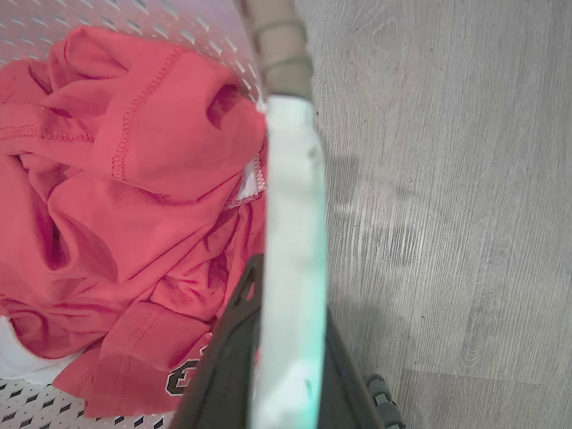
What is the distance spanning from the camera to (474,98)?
0.347 meters

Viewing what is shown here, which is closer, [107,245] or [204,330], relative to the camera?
[107,245]

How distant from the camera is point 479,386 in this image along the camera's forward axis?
362 mm

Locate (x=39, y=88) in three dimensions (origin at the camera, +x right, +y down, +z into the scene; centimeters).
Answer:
(-12.8, -6.5, 14.2)

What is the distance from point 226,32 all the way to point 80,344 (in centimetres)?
18.4

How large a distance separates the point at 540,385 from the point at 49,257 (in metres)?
0.521

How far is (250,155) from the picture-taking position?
0.451 ft

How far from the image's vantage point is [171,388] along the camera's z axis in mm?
153

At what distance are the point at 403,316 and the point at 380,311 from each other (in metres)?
0.028

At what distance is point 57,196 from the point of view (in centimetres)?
13.5

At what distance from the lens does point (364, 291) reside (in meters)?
0.359

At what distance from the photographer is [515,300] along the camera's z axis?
0.357m

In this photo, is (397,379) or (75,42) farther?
(397,379)

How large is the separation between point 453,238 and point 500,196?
73 mm

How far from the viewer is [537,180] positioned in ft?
1.143

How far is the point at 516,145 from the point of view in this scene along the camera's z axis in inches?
13.66

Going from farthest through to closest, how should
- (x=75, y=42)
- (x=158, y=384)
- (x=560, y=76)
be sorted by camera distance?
(x=560, y=76) → (x=158, y=384) → (x=75, y=42)

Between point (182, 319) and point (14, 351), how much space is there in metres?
0.097

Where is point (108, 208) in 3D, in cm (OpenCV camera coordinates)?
(-8.3, -0.3, 13.2)

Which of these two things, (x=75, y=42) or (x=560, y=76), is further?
(x=560, y=76)

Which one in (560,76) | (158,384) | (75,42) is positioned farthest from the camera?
(560,76)

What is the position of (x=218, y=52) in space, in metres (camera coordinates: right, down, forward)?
(-0.030, -0.071, 0.125)

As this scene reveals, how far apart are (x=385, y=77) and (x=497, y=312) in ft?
1.026
